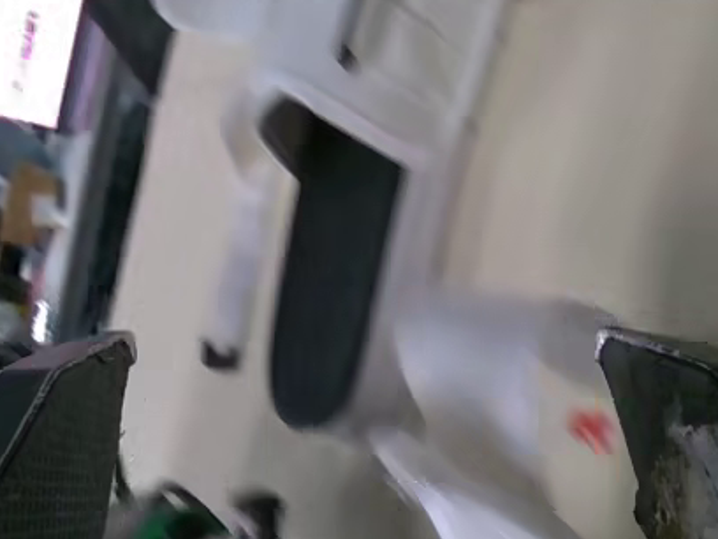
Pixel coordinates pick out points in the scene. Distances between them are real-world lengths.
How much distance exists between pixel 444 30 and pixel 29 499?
0.212 m

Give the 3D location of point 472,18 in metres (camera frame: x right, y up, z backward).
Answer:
(0.038, 0.085, -0.242)

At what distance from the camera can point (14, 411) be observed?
0.220ft

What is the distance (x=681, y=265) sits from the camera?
174 millimetres

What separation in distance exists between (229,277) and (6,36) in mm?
1422

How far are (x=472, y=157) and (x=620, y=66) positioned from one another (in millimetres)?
59

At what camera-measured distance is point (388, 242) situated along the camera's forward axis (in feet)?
0.789

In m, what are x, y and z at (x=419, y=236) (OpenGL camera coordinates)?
(0.020, 0.011, -0.240)

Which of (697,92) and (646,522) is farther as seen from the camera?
(697,92)

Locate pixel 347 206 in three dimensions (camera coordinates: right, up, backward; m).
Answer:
(-0.005, 0.023, -0.268)

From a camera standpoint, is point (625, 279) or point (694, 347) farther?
point (625, 279)

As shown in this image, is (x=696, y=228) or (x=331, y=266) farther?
(x=331, y=266)

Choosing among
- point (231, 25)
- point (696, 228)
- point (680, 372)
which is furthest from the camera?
point (231, 25)

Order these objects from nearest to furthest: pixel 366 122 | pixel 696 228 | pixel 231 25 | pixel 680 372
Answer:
pixel 680 372 < pixel 696 228 < pixel 366 122 < pixel 231 25

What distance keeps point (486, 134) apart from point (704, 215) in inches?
3.49

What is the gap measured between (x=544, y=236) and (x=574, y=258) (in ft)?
0.047

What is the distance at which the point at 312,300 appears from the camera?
0.277 metres

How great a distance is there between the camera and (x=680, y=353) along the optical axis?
8.3cm

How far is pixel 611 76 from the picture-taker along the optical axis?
20.5 centimetres

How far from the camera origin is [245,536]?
19.6 cm

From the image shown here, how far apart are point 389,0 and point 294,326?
12.9 cm

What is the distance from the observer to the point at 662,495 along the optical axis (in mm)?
85

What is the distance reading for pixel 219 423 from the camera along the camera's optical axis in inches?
14.66
